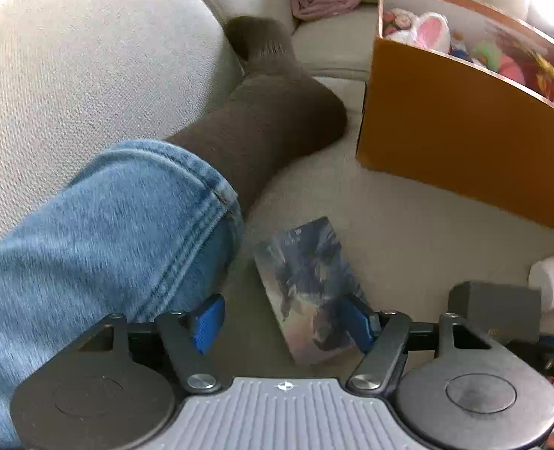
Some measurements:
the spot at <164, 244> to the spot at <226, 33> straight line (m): 0.294
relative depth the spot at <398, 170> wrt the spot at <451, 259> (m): 0.028
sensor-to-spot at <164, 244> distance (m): 0.130
